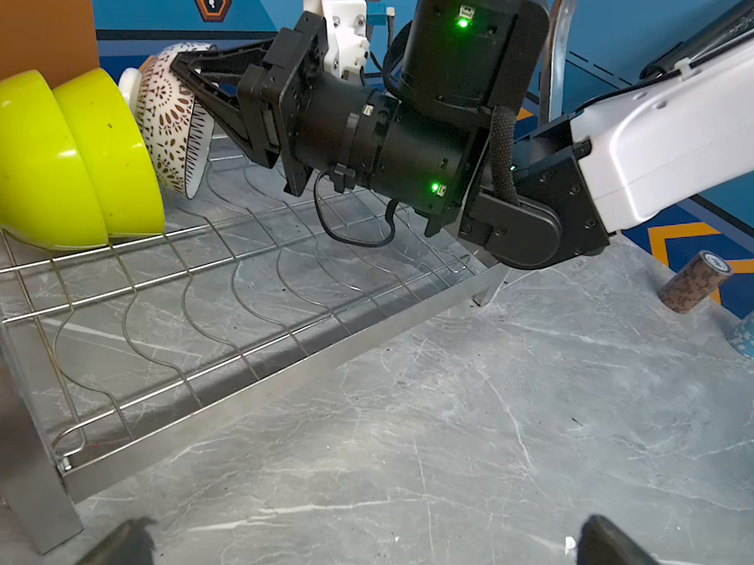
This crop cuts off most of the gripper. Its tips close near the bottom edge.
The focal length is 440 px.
The distance from the fingertips to the lattice-patterned bowl at (x=168, y=122) is twenty-eight centimetres.
